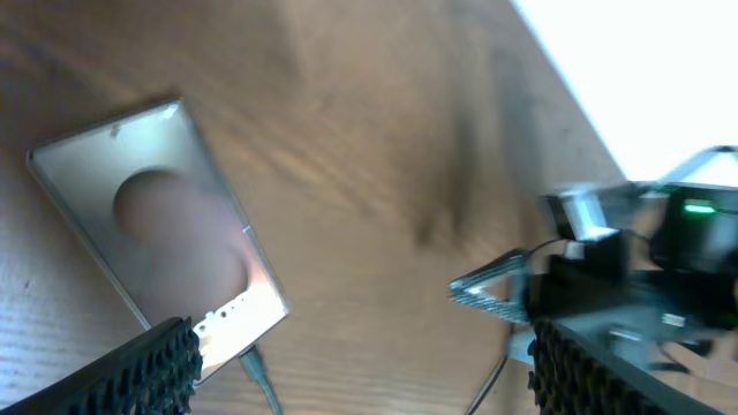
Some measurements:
what is distance of the phone at [129, 176] to the camera
1. 8.0 inches
2. 3.9 inches
=> 1.
How long is the phone at [129, 176] in reality?
1. 9.9 inches
2. 6.3 inches
3. 25.0 inches
4. 15.8 inches
=> 2.
